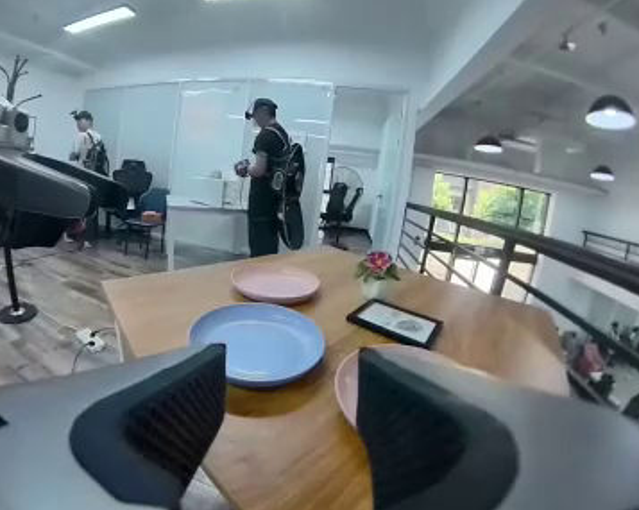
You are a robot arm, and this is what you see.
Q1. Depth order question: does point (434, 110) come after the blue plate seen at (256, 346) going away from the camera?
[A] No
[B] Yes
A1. [B]

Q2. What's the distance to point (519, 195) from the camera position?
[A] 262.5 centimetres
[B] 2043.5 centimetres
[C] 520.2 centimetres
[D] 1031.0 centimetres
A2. [C]

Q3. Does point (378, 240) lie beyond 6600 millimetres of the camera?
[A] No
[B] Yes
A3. [A]

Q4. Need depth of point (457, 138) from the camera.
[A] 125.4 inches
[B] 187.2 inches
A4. [B]

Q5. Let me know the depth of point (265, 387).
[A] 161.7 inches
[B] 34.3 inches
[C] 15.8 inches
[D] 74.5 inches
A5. [C]

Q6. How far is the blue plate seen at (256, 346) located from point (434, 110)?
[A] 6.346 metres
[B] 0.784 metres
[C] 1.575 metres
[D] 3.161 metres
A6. [D]

